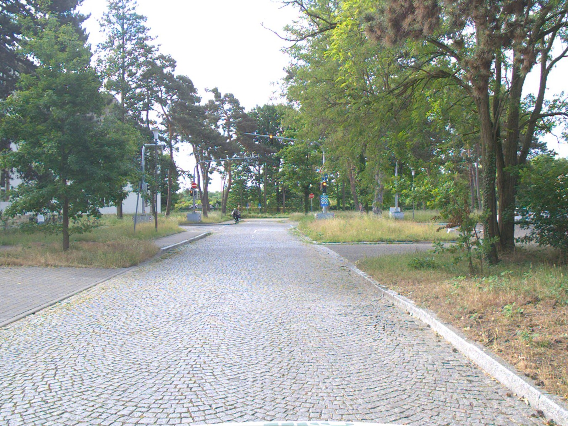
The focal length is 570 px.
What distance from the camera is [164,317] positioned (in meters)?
8.17

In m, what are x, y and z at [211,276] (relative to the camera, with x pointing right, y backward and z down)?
(-1.67, -13.22, 1.38)

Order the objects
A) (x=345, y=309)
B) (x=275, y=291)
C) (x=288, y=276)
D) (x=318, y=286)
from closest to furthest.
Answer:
1. (x=345, y=309)
2. (x=275, y=291)
3. (x=318, y=286)
4. (x=288, y=276)

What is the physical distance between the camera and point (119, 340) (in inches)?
270

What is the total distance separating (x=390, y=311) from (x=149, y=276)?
6957 mm

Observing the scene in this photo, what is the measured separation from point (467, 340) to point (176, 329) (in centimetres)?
356

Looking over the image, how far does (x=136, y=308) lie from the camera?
9.17m

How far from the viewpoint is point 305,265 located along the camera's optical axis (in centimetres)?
1572

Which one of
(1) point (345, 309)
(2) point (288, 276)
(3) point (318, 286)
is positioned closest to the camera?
(1) point (345, 309)

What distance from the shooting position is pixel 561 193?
488 inches

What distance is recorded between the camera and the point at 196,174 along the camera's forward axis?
227 ft

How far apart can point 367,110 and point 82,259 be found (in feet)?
30.3

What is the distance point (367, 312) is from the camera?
838cm

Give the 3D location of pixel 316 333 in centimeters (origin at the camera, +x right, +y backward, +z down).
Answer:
(40, -716, 143)

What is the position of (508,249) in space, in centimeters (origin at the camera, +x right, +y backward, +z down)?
(545, -1399, 84)

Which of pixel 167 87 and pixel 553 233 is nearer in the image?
pixel 553 233

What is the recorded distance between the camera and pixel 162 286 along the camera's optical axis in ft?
37.8

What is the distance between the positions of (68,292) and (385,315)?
6647mm

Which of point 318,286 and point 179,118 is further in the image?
point 179,118

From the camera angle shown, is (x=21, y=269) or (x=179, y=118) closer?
(x=21, y=269)

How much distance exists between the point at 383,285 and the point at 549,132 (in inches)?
320

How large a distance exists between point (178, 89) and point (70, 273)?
50453mm

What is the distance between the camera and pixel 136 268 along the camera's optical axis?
16.3m
